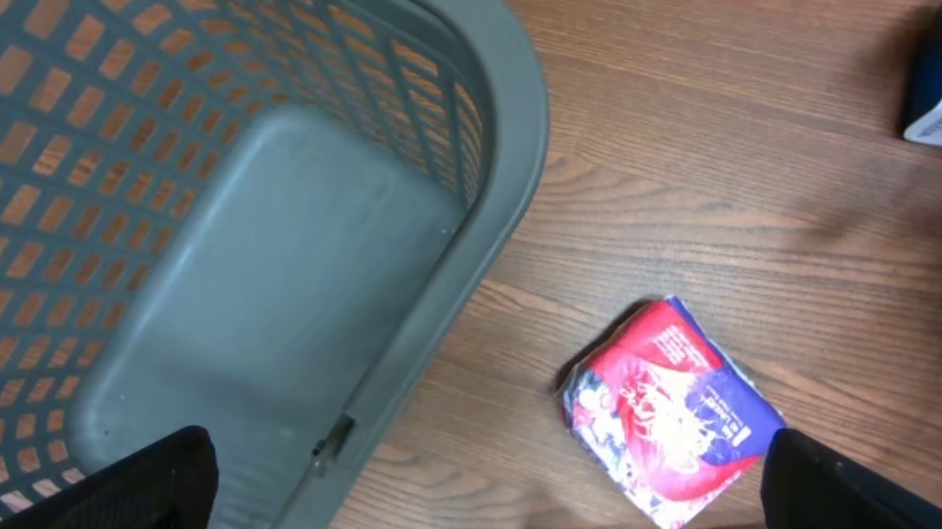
lateral move to align with the grey basket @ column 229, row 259 (centimeters; positive means right):
-21.9
the packet @ column 667, row 414 distance from fingertips (centimeters):
32.1
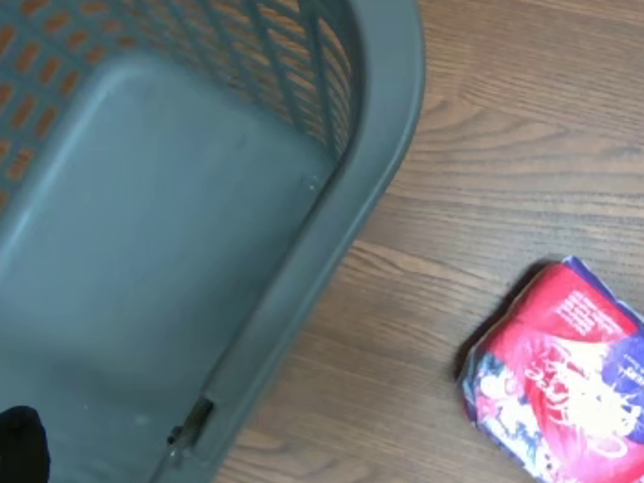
lateral move to align with the grey basket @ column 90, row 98 (centimeters; positive means right):
-19.9
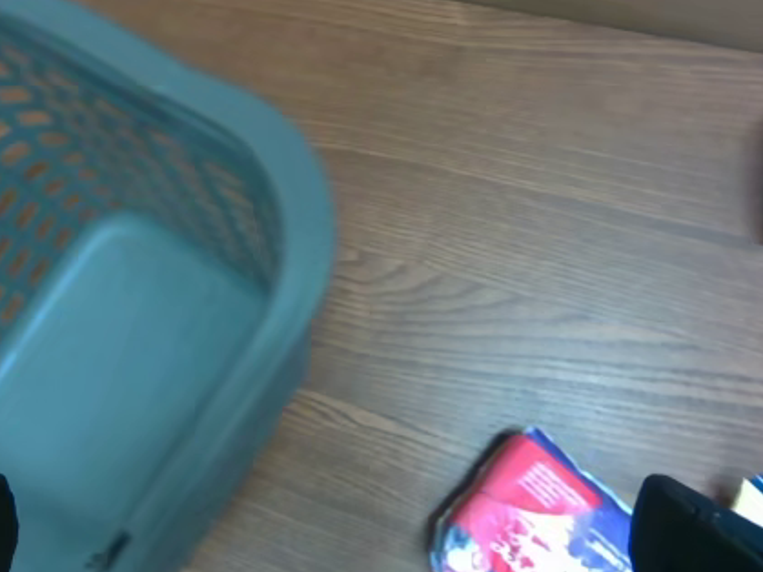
lateral move to align with the grey basket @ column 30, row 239 (centimeters; positive means right):
-22.3
